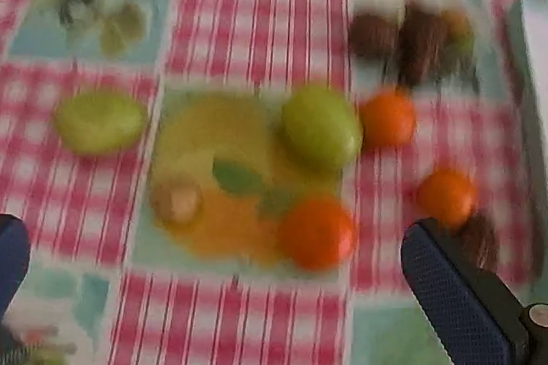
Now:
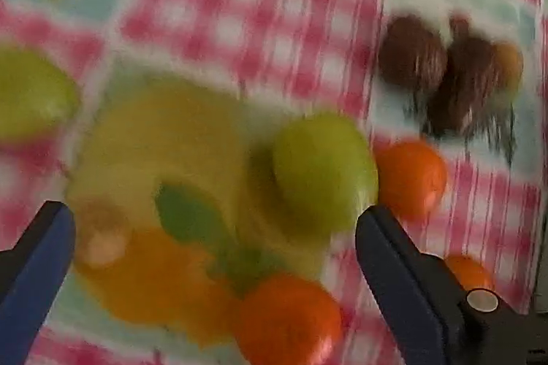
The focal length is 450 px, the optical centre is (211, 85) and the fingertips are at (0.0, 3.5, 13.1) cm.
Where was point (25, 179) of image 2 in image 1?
[120, 180]
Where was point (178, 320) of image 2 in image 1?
[244, 250]
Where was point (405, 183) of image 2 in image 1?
[384, 127]
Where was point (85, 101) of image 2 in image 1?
[152, 119]
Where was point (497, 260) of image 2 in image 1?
[484, 171]
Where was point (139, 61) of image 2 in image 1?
[181, 87]
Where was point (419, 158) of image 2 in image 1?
[392, 107]
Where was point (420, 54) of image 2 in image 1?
[374, 32]
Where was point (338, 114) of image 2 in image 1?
[328, 90]
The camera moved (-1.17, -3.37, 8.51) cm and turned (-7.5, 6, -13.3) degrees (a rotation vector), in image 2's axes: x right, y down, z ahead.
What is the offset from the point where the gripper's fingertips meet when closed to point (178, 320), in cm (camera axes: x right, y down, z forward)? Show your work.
In image 1: (244, 250)
Lens distortion: too large to triangulate
Estimated depth ≈ 15.9 cm
Right of the camera ≈ -1.3 cm
Down from the camera ≈ 9.2 cm
From the fingertips = (right, down, depth) - fingertips = (-1.3, 9.2, 15.9) - (0.0, 3.5, 13.1) = (-1.3, 5.7, 2.8) cm
Between the fingers? no
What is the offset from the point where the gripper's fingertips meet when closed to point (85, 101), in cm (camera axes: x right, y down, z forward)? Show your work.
In image 1: (152, 119)
Lens distortion: small
With the camera's turn undone = (152, 119) rotated by (7.5, -6, 13.3) degrees = (104, 40)
Disparity in y = 40 - 101 = -61 px
Pixels from centre = 40 - 85 = -45 px
Depth = (focal length * move down - pixels from centre * move ahead) / disparity = (450 * (-3.37) - (-45) * 8.51) / (-61) = (-1516.5 - (-382.95)) / (-61) = -1133.55 / (-61) = 18.6 cm
Right of the camera ≈ -5.4 cm
Down from the camera ≈ 0.7 cm
From the fingertips = (right, down, depth) - fingertips = (-5.4, 0.7, 18.6) - (0.0, 3.5, 13.1) = (-5.4, -2.8, 5.5) cm
Between the fingers? no
